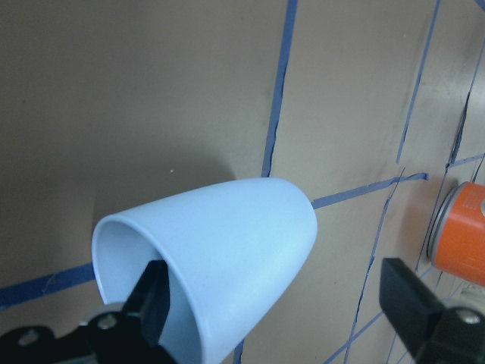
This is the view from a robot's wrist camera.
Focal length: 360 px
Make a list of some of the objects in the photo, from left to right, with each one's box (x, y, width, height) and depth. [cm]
- light blue plastic cup: [92, 178, 225, 186]; 14.9 cm
- orange can: [428, 182, 57, 105]; 62.1 cm

